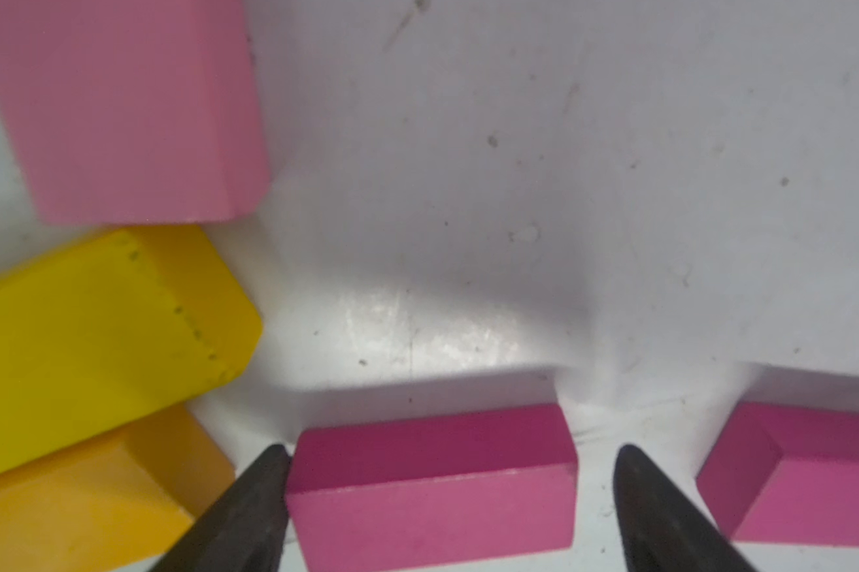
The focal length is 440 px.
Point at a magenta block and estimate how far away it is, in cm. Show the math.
Pixel: (431, 486)
Edges: (288, 507), (577, 476)
Size in pixels = sqrt((577 - 288)^2 + (507 - 476)^2) = 291 px
Actual size: about 5.9 cm
Distance = focal length * actual size / size in pixels = 440 * 5.9 / 291 = 8.9 cm
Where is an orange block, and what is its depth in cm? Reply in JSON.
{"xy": [45, 518], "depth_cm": 8.5}
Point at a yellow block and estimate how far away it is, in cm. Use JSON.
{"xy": [32, 358], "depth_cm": 7.3}
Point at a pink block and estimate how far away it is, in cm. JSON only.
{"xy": [101, 25], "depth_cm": 5.3}
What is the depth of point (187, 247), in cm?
7.6
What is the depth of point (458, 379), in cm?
9.7
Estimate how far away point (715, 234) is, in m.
0.087
